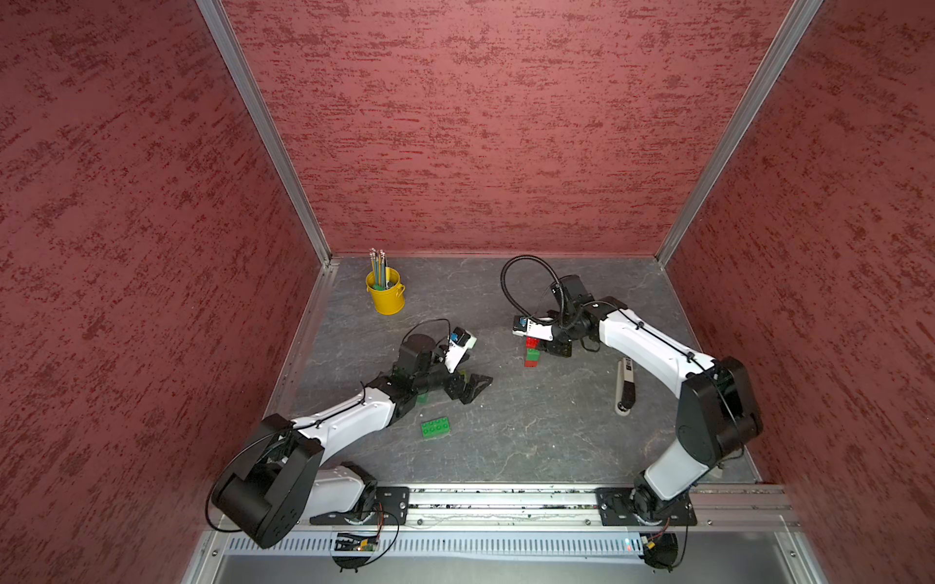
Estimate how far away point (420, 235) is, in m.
1.185
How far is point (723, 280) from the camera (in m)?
0.976
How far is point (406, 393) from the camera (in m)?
0.654
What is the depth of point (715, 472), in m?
0.779
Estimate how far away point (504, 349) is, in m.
1.009
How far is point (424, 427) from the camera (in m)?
0.848
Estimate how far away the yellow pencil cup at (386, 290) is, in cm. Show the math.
Actual span ~ 14.7 cm
Opposite edges: (377, 268), (396, 312)
Span in the image = sqrt((396 - 377)**2 + (312 - 268)**2) = 48 px
Focal length ~ 350 px
Distance from the camera = focal length * actual span / span in the image = 350 * 14.7 / 48 = 107.2 cm
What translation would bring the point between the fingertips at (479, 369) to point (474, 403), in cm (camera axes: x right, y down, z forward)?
-1.5, 10.3, 6.3
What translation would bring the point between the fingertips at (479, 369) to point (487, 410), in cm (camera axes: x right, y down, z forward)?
2.0, 11.6, 5.3
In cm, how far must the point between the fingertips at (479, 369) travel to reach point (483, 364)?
13.6
